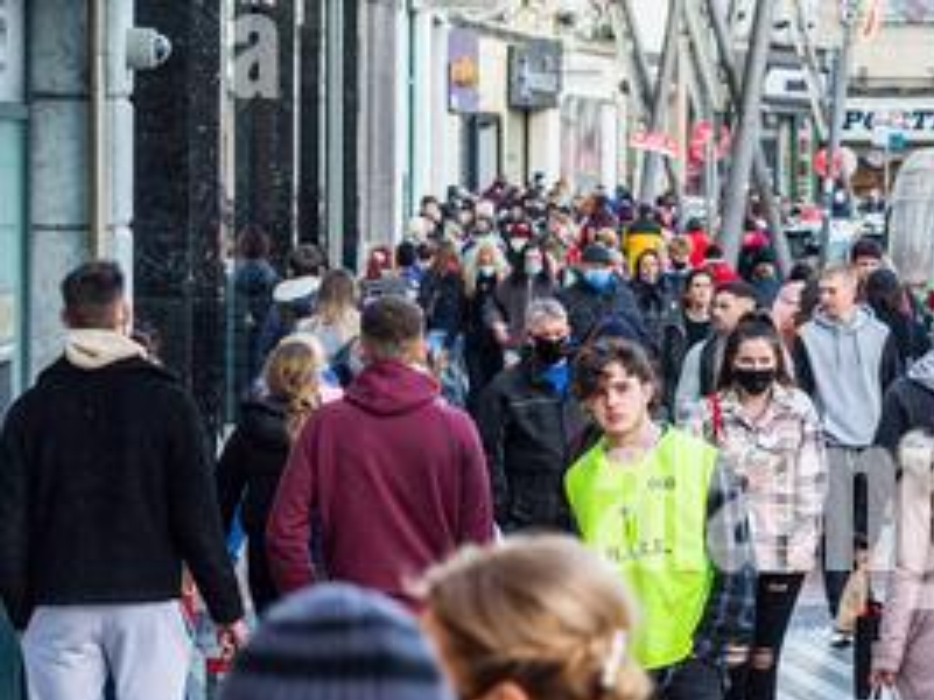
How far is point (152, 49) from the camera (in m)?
16.047
